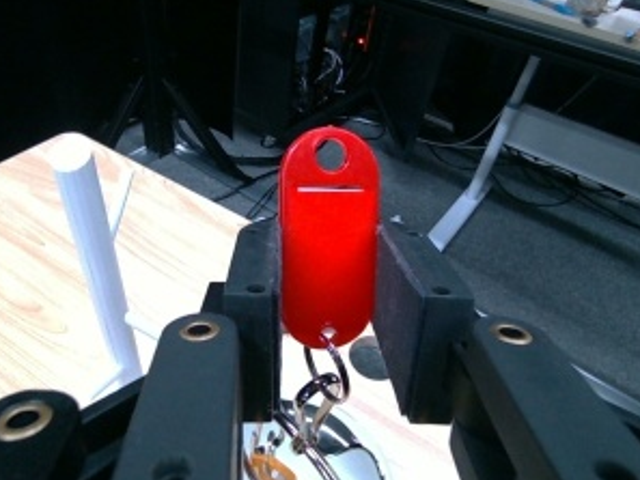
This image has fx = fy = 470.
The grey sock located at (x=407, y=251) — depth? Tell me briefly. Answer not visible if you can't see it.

not visible

I'd like the distance from the camera to the surface at (x=179, y=222). Tell me briefly.

Approximately 22.2in.

Compare the depth of the tag and the surface at (x=205, y=354). Which is farther? Tell me briefly. Answer not visible if you can't see it.

The tag is more distant.

Can you see a post? Reply YES or NO.

YES

